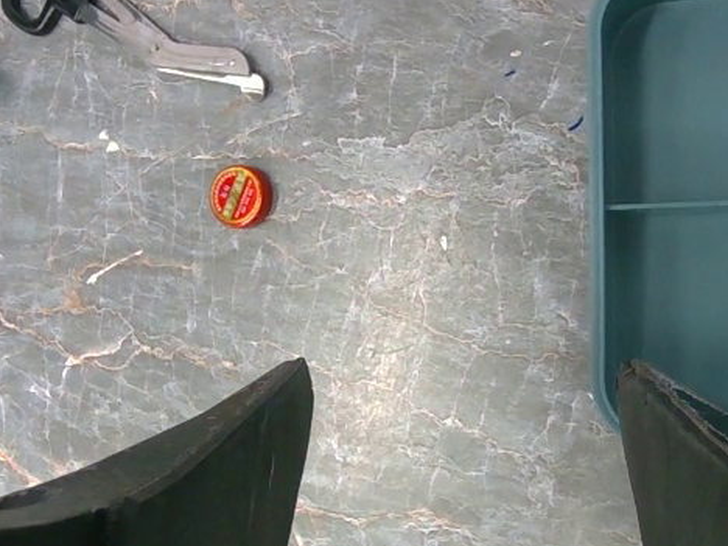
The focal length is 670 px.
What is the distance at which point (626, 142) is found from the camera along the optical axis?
8.97 inches

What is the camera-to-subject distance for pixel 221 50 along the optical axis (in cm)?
29.2

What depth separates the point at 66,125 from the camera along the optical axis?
334 mm

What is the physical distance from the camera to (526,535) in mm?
243

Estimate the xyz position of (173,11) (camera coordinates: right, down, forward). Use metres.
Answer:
(-0.080, -0.112, 0.309)

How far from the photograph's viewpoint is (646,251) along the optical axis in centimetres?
22.5

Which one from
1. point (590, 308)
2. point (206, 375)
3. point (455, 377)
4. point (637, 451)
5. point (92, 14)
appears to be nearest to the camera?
point (637, 451)

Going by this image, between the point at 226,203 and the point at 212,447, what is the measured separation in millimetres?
202

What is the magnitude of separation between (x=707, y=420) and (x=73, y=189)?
305mm

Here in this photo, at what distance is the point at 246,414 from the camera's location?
0.110 meters

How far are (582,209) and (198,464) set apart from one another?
182 mm

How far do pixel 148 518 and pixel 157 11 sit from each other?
281 mm

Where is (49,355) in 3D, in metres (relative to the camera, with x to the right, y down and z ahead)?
(-0.145, 0.039, 0.338)

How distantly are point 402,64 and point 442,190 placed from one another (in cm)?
5.2

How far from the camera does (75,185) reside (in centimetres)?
33.2

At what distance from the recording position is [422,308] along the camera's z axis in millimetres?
260

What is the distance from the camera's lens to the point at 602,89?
21.3 centimetres

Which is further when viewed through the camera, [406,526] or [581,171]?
[406,526]

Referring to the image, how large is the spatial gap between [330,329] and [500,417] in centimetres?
7.7

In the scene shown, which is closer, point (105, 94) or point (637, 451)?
point (637, 451)

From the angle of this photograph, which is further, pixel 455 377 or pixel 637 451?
pixel 455 377

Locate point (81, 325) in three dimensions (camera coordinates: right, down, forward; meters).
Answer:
(-0.127, 0.025, 0.330)

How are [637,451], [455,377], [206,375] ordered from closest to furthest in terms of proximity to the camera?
[637,451] → [455,377] → [206,375]
